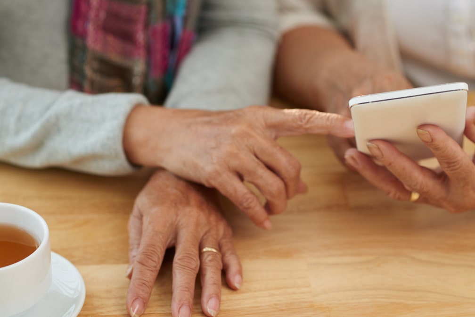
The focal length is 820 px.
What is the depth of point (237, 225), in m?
0.618
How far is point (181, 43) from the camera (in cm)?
75.2
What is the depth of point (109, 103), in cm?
61.3
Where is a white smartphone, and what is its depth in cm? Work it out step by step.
Pixel: (409, 116)
Edges: (354, 125), (466, 107)
Size in pixels = √((466 − 354)² + (125 − 107)²) = 113 px
Physical size ≈ 7.4 cm
Distance from the camera = focal length × physical size / size in pixels = 820 × 7.4 / 113 = 53.7 cm
